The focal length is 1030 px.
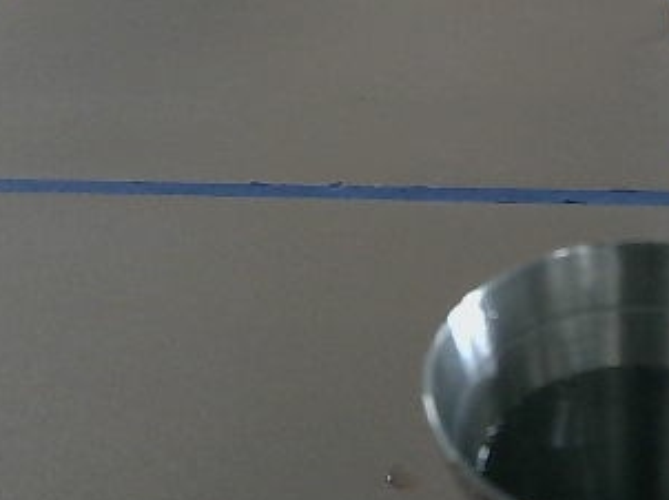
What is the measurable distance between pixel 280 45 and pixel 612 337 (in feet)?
1.325

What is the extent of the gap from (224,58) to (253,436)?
272 millimetres

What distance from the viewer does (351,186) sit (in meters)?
0.385

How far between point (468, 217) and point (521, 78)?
120mm

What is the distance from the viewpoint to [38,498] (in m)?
0.271

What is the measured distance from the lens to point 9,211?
0.399 m

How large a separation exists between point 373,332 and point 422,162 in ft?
0.346

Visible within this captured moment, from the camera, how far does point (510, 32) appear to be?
49.8 cm

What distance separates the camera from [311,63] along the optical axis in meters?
0.492

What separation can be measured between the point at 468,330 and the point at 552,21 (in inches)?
16.15

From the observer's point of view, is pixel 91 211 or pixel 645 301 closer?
pixel 645 301

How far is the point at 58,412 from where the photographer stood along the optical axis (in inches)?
11.74

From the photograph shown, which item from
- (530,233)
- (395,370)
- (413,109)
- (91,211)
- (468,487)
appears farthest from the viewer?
(413,109)

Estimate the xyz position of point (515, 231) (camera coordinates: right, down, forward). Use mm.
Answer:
(61, -6, 346)

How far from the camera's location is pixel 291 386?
29.4 cm

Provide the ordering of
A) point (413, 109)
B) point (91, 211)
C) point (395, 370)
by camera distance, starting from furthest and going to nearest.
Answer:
point (413, 109), point (91, 211), point (395, 370)

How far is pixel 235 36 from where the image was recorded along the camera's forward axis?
53.1cm

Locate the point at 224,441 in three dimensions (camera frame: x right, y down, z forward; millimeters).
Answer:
(-27, 49, 279)

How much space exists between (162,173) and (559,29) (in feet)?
0.689

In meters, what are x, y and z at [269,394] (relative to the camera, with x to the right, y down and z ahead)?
(-0.017, 0.039, 0.292)

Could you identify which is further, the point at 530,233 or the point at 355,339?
the point at 530,233

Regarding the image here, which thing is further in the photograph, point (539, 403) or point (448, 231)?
point (448, 231)

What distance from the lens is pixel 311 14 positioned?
0.549 meters
